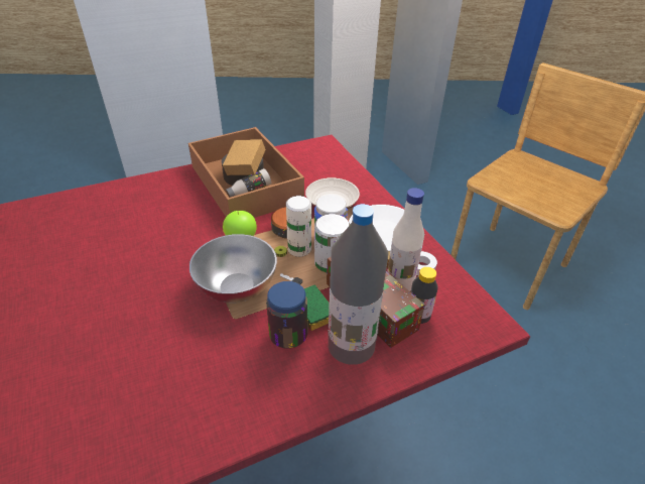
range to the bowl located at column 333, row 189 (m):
1.25
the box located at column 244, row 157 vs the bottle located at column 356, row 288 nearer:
bottle
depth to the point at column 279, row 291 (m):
0.83
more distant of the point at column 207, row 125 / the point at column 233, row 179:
point at column 207, row 125
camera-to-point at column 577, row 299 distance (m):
2.09
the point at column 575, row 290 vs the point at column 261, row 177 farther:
point at column 575, row 290
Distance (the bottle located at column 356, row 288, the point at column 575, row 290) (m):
1.79
